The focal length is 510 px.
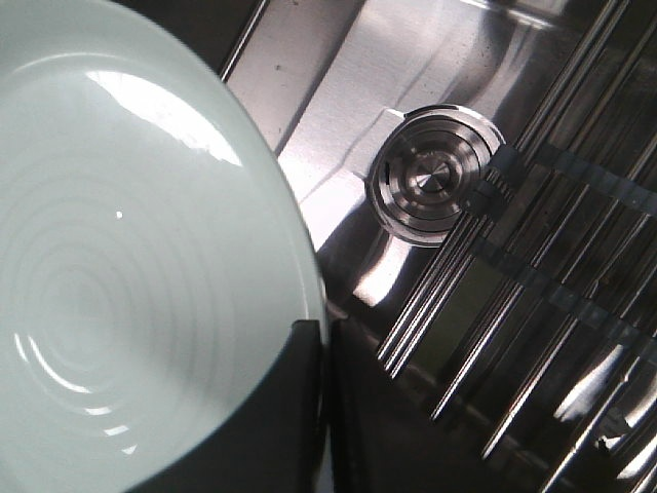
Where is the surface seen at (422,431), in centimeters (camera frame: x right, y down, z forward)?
(1.4, 3.0, 7.4)

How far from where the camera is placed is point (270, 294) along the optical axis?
0.456 feet

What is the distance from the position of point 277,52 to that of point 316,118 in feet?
0.311

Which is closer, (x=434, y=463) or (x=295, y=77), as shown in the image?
(x=434, y=463)

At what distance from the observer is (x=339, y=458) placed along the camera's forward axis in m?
0.094

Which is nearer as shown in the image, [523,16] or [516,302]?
[516,302]

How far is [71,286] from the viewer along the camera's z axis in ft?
0.546

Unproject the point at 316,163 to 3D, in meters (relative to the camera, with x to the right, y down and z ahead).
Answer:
(-0.011, -0.068, 0.542)

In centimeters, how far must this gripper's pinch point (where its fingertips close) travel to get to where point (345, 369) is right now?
2.8

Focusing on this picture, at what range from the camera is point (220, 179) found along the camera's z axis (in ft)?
0.473

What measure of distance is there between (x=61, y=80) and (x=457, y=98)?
15.60 inches

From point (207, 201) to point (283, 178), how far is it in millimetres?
39

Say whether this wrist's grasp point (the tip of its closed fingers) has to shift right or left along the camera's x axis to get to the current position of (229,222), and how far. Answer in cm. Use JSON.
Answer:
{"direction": "left", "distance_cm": 2.8}

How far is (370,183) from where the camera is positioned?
0.515 m

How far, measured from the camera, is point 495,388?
1.382ft

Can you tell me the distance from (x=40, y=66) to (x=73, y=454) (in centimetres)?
11.7

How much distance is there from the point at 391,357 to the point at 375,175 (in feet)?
0.804

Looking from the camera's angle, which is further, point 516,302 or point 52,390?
point 516,302

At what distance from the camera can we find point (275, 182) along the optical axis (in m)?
0.119

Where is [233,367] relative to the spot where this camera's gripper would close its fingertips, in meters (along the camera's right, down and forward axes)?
(-0.028, 0.011, 0.030)

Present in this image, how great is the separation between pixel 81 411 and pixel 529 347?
33.4 centimetres

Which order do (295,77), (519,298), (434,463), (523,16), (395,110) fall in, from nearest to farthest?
(434,463), (519,298), (523,16), (395,110), (295,77)

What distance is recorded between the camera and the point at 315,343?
10.3cm

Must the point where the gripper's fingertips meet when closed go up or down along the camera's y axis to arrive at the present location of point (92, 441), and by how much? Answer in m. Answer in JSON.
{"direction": "down", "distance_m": 0.035}

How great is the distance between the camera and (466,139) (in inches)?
18.84

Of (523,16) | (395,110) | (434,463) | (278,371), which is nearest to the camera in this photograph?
(434,463)

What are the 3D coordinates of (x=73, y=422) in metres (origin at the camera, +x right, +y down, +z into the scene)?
(-0.078, 0.060, 0.157)
